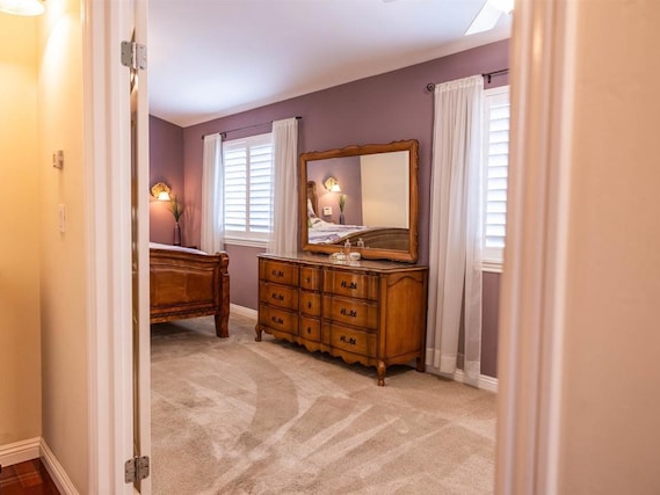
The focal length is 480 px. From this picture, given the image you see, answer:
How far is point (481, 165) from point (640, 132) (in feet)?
10.1

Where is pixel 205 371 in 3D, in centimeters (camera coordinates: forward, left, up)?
(385, 101, -101)

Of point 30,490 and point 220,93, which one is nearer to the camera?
point 30,490

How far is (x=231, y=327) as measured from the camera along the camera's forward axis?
5.42 metres

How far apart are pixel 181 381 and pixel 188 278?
1.35m

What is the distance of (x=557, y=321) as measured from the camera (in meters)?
0.66

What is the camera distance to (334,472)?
232cm

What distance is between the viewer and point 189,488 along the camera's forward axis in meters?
2.15

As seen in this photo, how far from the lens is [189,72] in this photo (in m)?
4.95

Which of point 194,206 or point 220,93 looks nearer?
point 220,93

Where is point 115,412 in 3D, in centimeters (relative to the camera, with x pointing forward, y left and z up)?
(169, 77, -59)

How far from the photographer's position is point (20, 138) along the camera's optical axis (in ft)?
7.42

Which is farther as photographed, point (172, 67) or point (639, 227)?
point (172, 67)

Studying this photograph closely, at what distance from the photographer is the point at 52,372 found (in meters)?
2.21

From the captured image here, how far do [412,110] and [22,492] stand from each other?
11.8ft

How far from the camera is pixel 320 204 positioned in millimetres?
4905

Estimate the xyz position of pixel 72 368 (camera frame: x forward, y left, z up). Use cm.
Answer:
(191, 104, -49)

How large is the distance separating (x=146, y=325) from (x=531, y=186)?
1.51 metres

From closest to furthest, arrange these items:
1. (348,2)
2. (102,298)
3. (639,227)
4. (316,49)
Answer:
(639,227), (102,298), (348,2), (316,49)

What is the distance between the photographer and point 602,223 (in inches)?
24.5

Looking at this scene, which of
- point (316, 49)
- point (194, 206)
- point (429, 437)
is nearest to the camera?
point (429, 437)

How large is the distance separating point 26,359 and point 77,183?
3.67 feet

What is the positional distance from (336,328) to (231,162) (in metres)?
3.21
